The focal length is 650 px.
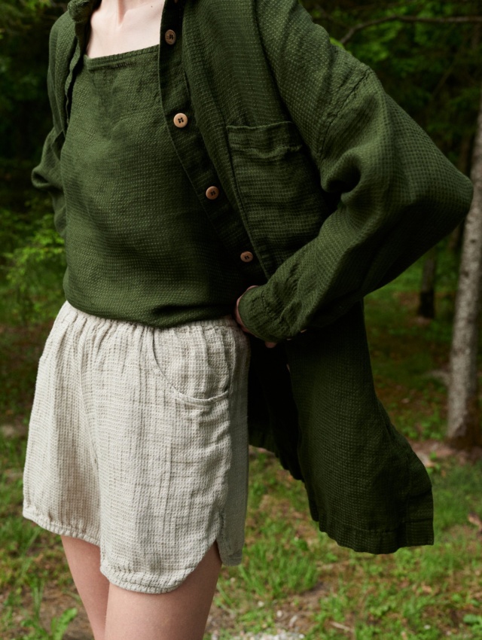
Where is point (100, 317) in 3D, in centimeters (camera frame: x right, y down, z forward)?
(-32, -1, 149)

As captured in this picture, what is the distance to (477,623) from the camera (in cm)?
288

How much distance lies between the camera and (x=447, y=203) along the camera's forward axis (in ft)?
3.98

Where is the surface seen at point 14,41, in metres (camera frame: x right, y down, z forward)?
(-1.75, -2.15, 5.00)

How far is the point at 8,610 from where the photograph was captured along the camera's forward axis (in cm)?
286

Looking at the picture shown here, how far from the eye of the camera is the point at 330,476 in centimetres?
147

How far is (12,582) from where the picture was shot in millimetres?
3059

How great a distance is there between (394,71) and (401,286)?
17.2 feet

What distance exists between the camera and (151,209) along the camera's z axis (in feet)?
4.53

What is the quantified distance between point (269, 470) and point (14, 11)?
327 cm

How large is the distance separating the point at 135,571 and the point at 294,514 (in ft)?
8.44

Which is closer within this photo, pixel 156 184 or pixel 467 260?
pixel 156 184

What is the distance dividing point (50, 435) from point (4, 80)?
6.14 meters

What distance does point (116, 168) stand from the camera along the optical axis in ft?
4.58

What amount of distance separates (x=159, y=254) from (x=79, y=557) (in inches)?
33.6

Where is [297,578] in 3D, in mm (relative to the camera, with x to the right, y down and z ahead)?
(274, 1245, 3121)

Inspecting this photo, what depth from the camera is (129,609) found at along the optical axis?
4.47 feet

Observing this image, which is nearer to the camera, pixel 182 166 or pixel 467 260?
pixel 182 166

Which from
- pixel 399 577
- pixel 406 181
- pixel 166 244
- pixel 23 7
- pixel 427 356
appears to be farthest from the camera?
pixel 427 356

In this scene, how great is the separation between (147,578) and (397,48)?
6.31 metres

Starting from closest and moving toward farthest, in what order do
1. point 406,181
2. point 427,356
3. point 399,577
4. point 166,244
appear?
1. point 406,181
2. point 166,244
3. point 399,577
4. point 427,356

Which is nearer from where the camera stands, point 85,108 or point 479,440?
point 85,108

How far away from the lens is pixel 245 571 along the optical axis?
320cm
